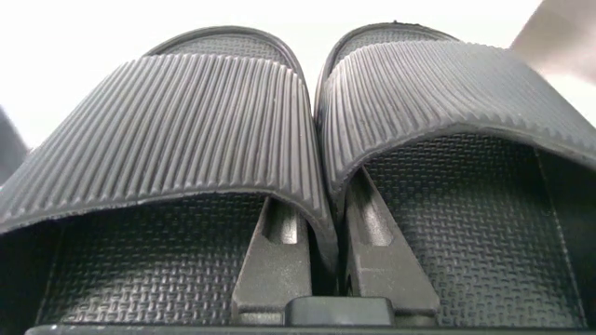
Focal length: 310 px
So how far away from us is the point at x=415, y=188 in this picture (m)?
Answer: 0.107 m
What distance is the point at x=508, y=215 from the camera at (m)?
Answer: 0.102 m
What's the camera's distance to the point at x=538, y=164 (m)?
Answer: 0.113 m
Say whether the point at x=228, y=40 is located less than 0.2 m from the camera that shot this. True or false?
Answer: true
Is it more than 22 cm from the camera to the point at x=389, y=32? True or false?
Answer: false
